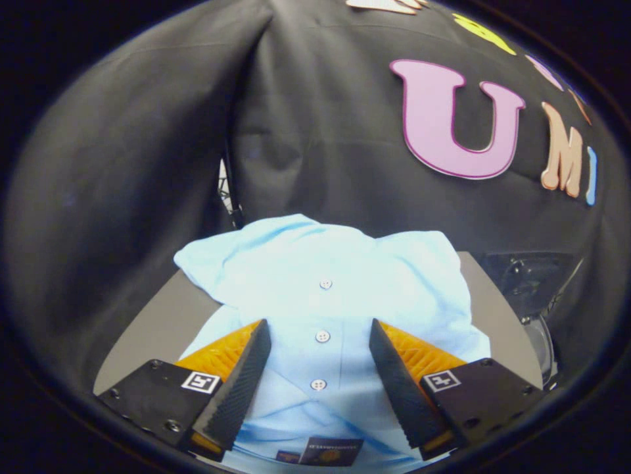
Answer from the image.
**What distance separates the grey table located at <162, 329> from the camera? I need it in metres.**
0.159 m

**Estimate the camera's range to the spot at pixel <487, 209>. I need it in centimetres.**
36.1 cm

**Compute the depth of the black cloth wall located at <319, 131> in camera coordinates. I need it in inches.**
13.0 in

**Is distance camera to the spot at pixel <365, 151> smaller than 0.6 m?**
yes

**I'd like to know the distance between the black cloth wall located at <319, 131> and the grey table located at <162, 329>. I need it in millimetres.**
394 mm

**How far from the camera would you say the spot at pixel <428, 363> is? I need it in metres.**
0.078 m

